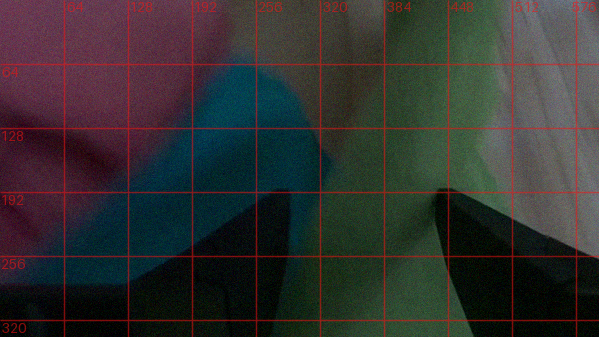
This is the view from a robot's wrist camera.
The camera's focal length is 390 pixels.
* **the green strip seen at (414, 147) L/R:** right
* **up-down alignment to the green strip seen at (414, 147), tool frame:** 0.6 in up
